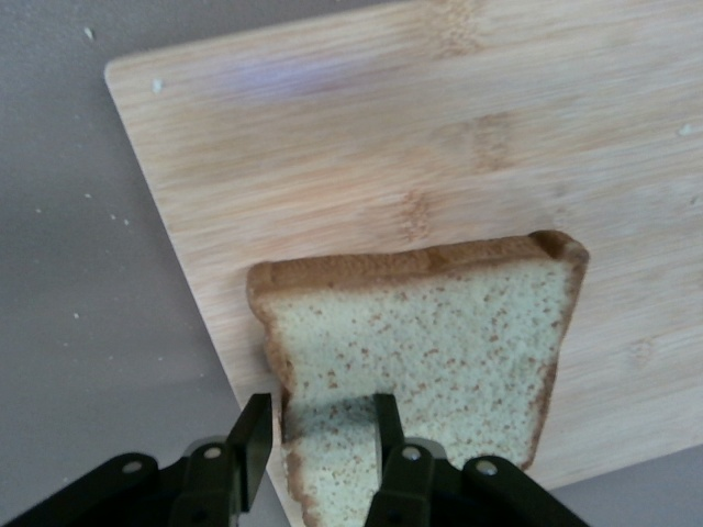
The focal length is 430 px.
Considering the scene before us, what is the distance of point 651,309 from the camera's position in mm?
185

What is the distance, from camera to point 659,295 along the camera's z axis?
183 millimetres

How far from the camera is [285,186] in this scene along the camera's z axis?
0.135 metres

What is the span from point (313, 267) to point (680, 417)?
0.219 m

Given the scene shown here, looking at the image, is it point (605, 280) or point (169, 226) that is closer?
point (169, 226)

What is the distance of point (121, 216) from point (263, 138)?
5.8cm

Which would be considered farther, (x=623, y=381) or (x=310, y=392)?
(x=623, y=381)

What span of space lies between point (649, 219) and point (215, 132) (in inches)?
6.39

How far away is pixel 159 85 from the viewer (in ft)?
0.384

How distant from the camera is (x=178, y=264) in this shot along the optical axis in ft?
0.505

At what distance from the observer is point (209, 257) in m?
0.140

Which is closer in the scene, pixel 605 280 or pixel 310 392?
pixel 310 392

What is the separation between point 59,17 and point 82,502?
0.418ft

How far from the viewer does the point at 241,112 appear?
0.124m

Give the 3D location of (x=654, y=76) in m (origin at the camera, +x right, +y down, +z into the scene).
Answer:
(0.100, -0.063, 0.140)

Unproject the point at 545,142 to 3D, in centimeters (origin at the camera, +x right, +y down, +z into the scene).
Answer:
(6.5, -4.2, 14.3)

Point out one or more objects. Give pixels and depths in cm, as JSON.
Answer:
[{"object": "wooden cutting board", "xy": [461, 131], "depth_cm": 13.7}]

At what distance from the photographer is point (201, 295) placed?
0.146m
